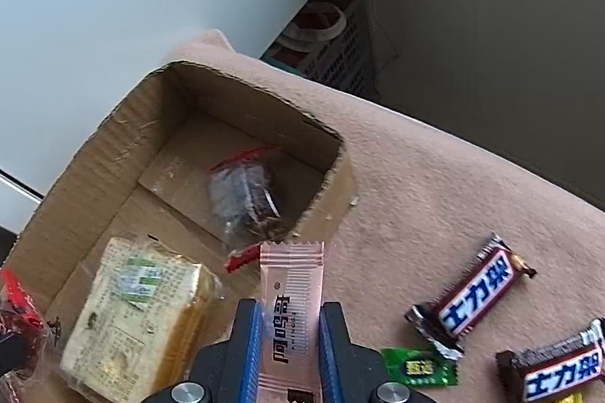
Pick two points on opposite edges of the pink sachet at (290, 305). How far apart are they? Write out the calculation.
Physical size ≈ 4.8 cm
Endpoints: (287, 398), (292, 244)
Size in pixels = √((292 - 287)² + (398 - 244)²) = 154 px
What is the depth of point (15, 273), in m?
0.264
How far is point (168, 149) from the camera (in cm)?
32.4
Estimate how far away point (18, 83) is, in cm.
27.8
